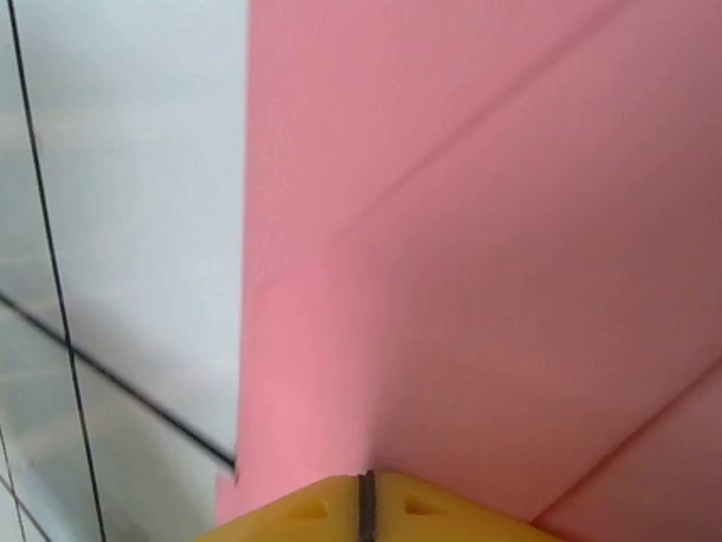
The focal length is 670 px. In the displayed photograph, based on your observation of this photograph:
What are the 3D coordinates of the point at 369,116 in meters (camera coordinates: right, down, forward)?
(0.001, -0.018, 0.080)

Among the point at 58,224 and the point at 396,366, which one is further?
the point at 58,224

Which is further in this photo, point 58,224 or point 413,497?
point 58,224

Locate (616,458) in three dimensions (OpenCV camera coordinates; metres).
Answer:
(0.026, 0.019, 0.067)

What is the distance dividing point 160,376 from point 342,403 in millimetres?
59

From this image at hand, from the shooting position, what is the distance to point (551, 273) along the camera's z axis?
0.220 feet

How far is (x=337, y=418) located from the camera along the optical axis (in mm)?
99

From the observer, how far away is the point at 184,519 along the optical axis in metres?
0.151

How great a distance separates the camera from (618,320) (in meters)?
0.063

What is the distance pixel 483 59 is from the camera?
0.218 feet

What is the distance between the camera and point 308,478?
4.28 inches

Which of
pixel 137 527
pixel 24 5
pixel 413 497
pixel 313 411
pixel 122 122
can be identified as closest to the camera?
pixel 413 497

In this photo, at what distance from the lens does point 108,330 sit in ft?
0.514

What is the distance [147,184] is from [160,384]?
44 millimetres

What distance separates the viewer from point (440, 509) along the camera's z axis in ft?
0.258

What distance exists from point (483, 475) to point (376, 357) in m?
0.020

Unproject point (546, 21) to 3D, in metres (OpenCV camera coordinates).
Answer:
(0.017, -0.023, 0.061)

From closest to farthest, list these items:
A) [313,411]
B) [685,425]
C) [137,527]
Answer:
[685,425]
[313,411]
[137,527]

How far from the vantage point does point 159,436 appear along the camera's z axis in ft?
0.491

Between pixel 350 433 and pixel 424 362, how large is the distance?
0.070ft

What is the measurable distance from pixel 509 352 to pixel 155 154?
0.077 metres

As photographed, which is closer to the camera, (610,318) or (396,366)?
(610,318)
